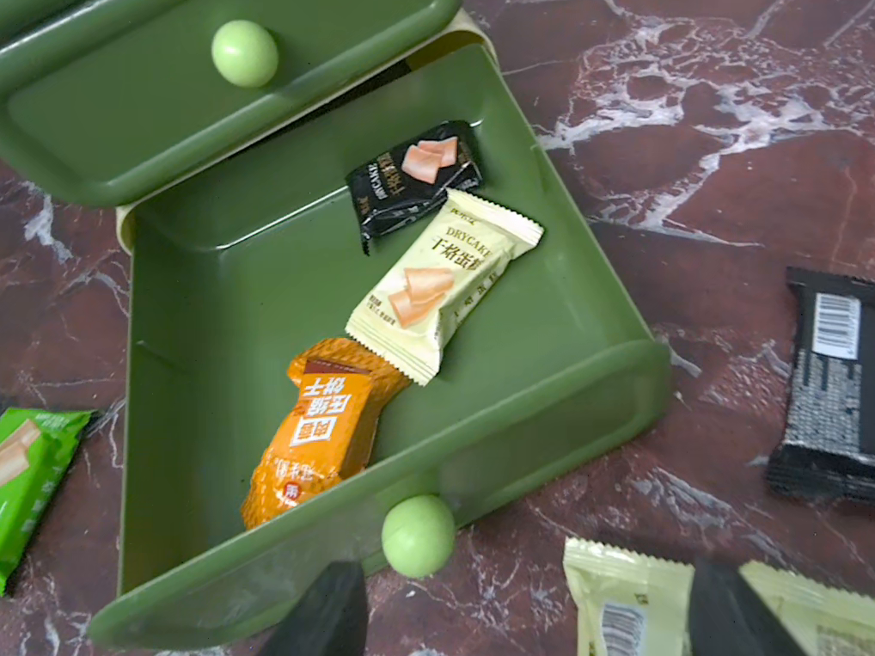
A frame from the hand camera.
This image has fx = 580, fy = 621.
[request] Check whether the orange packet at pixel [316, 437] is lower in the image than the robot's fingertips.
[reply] no
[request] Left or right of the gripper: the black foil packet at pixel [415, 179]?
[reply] left
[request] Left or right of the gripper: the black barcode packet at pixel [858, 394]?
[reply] right
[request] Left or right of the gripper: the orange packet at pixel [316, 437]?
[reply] left
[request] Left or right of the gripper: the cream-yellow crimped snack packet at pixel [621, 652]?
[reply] right
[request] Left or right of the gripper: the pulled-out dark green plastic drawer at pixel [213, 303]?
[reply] left
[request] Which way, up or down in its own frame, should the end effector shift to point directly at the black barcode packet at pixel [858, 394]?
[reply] down
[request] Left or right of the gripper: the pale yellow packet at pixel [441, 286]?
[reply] left
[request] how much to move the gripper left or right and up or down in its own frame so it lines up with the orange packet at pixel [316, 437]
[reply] left: 0.084 m and down: 0.074 m
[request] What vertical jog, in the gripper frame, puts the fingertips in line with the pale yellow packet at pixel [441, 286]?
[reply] down: 0.041 m
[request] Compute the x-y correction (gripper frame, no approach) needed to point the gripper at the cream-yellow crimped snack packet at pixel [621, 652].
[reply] right: 0.028 m and down: 0.088 m
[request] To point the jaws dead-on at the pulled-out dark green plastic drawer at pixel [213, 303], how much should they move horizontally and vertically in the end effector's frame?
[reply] left: 0.167 m and down: 0.069 m
